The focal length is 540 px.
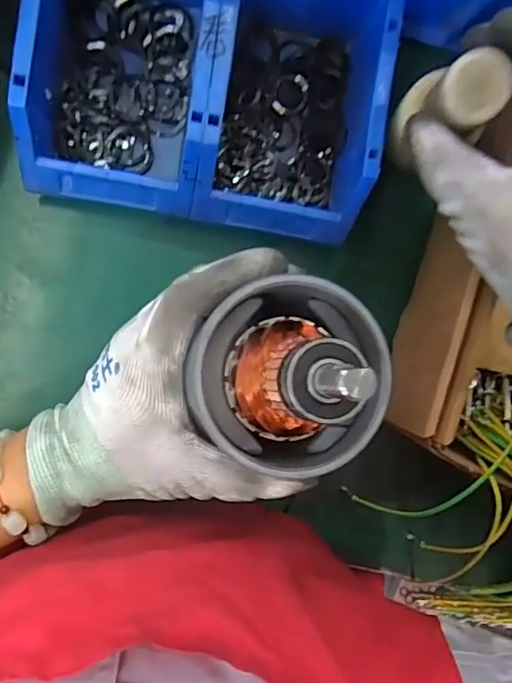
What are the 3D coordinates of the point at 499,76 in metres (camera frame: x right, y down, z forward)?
(0.107, -0.117, 0.251)

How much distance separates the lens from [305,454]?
0.216 m

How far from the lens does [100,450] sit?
0.243m

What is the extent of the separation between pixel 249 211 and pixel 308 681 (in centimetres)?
26.9

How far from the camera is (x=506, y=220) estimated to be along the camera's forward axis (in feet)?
0.837

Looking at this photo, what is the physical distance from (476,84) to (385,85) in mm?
94

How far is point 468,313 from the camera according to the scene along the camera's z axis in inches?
12.79

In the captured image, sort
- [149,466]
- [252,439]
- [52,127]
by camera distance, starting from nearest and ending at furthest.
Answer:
[252,439]
[149,466]
[52,127]

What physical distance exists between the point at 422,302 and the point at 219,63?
202 mm

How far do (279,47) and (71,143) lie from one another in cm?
16.0

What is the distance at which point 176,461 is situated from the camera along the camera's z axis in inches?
9.39

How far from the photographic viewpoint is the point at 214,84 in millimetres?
319

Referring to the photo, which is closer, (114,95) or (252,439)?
(252,439)

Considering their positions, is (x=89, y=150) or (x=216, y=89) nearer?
(x=216, y=89)

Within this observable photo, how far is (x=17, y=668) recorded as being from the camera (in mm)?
160

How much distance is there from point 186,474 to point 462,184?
18.5 centimetres

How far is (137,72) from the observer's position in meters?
0.378

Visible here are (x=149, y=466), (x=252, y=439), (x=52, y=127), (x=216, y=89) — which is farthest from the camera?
(x=52, y=127)

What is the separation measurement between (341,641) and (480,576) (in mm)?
294

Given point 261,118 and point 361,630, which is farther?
point 261,118

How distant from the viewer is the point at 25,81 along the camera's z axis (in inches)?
11.87

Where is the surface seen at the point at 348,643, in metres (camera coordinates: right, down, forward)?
(0.037, 0.122, 0.215)

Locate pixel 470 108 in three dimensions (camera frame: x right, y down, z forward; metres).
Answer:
(0.096, -0.104, 0.254)
